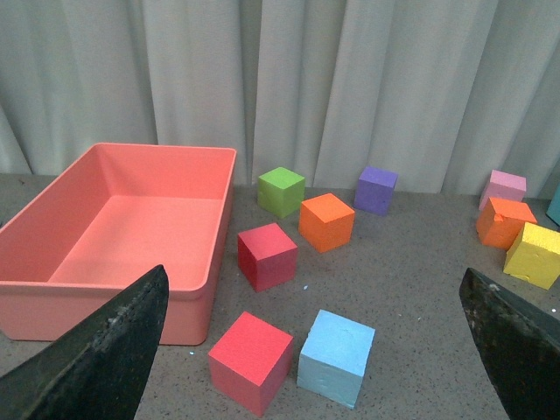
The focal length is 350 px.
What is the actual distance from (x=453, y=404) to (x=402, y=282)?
0.176m

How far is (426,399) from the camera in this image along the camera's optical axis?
35.8 cm

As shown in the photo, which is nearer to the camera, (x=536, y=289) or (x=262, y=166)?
(x=536, y=289)

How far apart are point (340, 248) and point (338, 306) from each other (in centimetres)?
12.2

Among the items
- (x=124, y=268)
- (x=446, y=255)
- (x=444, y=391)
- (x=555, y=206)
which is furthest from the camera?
(x=555, y=206)

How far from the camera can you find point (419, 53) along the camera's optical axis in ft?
1.897

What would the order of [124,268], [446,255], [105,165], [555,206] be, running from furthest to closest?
[555,206] → [105,165] → [446,255] → [124,268]

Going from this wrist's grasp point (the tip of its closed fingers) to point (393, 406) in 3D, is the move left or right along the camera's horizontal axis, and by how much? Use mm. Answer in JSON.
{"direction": "right", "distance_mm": 105}

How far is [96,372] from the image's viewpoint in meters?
0.067

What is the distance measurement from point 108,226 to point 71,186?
0.285ft

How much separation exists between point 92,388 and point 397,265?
20.32 inches

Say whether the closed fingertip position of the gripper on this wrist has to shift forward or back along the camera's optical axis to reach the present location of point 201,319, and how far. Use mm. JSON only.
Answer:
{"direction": "forward", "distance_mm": 268}

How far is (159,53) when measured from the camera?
1.899ft

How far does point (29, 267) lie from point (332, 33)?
1.836 feet

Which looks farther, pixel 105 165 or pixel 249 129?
pixel 249 129

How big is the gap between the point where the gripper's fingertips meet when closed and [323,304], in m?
0.373

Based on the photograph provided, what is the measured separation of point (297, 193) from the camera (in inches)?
24.63

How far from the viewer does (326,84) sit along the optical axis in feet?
2.040

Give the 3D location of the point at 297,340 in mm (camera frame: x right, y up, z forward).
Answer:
(21, -147, 409)

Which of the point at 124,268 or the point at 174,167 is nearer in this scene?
the point at 124,268

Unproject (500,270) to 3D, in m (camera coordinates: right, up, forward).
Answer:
(0.341, -0.086, 0.535)

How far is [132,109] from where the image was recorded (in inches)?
25.22

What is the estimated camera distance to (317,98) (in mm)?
635

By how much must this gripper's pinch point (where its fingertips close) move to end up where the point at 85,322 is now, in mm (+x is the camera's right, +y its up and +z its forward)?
(-52, -4, -28)

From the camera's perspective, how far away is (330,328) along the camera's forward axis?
0.355 m

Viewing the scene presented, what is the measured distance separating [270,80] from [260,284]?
0.348 m

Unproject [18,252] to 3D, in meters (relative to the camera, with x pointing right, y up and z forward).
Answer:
(-0.307, -0.044, 0.407)
